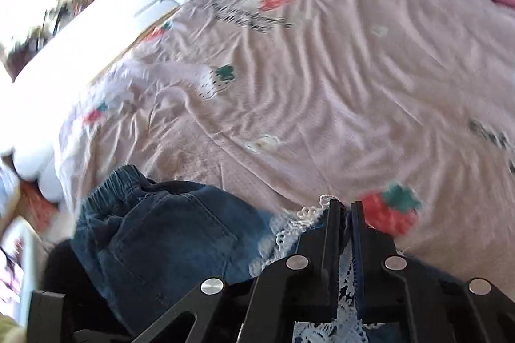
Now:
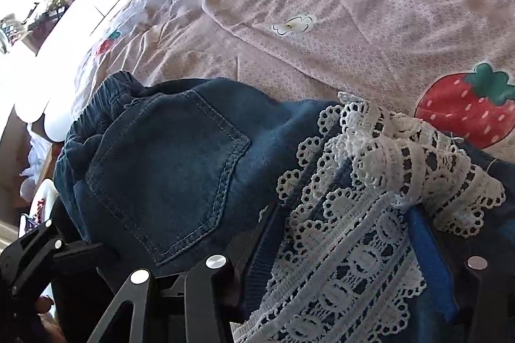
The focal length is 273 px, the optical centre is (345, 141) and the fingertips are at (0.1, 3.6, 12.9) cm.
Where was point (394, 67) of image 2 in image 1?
[333, 187]
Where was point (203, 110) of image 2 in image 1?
[201, 211]
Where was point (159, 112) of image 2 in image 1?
[168, 209]
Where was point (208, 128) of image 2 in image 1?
[206, 225]
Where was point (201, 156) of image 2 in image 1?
[203, 245]
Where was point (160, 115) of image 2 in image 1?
[168, 211]
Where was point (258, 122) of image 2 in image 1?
[241, 226]
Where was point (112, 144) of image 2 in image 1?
[132, 227]
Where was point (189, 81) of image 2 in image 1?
[185, 183]
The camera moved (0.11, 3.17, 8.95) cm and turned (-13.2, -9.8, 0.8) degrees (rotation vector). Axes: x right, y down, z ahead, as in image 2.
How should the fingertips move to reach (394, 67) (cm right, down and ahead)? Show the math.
In image 1: (333, 187)
Lens distortion: too large to triangulate
Depth by eye ≈ 17.0 cm
Right of the camera ≈ 3.2 cm
Down from the camera ≈ -4.8 cm
From the fingertips = (right, down, depth) - fingertips = (3.2, -4.8, 17.0) - (0.1, 3.6, 12.9) = (3.1, -8.4, 4.1) cm
Would closing now pinch that exact spot? no
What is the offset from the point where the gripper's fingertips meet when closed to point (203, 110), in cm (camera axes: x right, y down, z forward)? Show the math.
In image 1: (201, 211)
Lens distortion: too large to triangulate
Depth by eye ≈ 15.9 cm
Right of the camera ≈ -9.2 cm
Down from the camera ≈ -2.0 cm
From the fingertips = (right, down, depth) - fingertips = (-9.2, -2.0, 15.9) - (0.1, 3.6, 12.9) = (-9.3, -5.6, 3.0) cm
Would closing now pinch that exact spot? no
